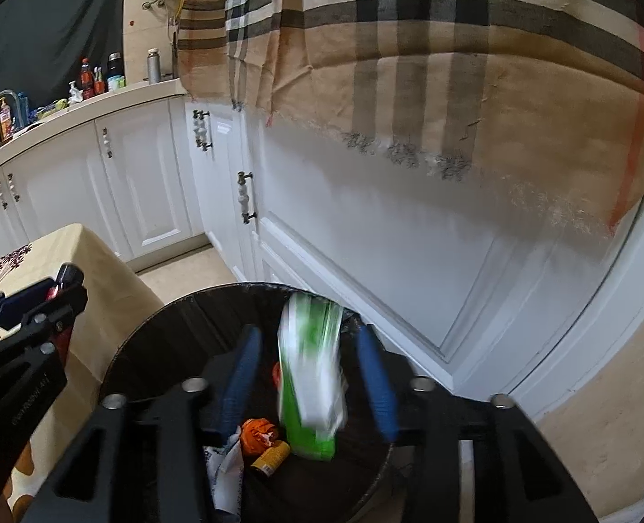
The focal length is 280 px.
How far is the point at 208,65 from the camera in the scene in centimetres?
35.9

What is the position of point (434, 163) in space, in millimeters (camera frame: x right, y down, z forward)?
(78, -67, 173)

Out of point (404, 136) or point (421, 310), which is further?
point (421, 310)

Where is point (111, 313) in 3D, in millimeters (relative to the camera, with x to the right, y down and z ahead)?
(-290, 72, 301)

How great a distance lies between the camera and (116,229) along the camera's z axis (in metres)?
0.910

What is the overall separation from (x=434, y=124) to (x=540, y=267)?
0.134 metres

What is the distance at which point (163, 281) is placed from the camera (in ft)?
3.505

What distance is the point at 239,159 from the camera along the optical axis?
1.828 feet

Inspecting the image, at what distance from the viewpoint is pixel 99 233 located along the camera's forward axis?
33.98 inches

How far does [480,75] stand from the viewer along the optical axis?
0.388 feet

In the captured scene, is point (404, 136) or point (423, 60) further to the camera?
point (404, 136)

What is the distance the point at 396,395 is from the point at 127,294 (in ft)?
1.383

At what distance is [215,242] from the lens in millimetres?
1041

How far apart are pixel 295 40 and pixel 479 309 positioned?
31.3cm

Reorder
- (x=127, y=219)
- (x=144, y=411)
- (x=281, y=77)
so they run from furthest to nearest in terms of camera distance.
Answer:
(x=127, y=219), (x=281, y=77), (x=144, y=411)

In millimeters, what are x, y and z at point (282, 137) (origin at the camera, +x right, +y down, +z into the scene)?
(-58, -189, 392)

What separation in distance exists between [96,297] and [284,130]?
35.1 centimetres

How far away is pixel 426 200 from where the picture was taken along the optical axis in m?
0.239

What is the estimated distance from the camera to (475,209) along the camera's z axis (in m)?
0.202

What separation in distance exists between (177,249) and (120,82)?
0.990m

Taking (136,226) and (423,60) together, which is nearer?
(423,60)

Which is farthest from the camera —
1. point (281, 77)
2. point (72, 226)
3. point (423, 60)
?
point (72, 226)

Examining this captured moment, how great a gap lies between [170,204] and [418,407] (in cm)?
119.4
